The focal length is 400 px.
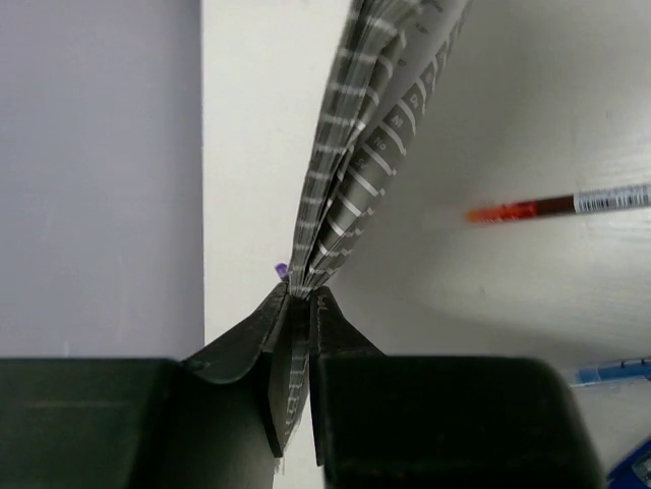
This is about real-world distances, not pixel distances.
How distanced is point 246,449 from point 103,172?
44.1cm

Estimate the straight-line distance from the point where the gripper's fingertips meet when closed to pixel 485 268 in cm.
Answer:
13.1

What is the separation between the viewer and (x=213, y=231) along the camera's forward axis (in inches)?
17.60

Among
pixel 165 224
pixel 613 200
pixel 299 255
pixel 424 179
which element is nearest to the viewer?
pixel 299 255

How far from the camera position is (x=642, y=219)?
17.9 cm

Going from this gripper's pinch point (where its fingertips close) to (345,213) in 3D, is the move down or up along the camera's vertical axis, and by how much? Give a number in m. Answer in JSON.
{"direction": "up", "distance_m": 0.028}

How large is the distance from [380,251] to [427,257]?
0.037m

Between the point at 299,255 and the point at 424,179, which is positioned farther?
the point at 424,179

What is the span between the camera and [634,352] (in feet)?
0.598

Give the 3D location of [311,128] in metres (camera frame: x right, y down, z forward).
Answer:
(-0.005, -0.098, 0.329)

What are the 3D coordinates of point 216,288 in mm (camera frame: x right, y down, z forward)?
(-113, 45, 445)

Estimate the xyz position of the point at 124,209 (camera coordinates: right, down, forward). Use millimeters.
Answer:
(-216, -44, 444)

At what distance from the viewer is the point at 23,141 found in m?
0.378

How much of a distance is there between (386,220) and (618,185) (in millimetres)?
134

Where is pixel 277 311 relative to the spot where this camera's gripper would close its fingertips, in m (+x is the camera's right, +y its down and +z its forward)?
(-0.006, 0.001, -0.038)

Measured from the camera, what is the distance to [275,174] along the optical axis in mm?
366

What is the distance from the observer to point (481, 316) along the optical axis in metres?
0.233

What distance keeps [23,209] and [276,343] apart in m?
0.403

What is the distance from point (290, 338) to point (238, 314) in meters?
0.305

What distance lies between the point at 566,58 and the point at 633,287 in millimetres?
117

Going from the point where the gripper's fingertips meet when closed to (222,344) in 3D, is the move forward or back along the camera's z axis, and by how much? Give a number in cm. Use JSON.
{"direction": "back", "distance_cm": 6.2}

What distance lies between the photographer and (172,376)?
1.46 inches

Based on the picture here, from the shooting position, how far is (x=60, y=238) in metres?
0.401

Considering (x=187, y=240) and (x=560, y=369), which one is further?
(x=187, y=240)

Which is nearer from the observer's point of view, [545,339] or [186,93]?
[545,339]

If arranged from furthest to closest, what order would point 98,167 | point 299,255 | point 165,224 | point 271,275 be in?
point 165,224
point 98,167
point 271,275
point 299,255

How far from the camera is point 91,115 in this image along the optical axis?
417 millimetres
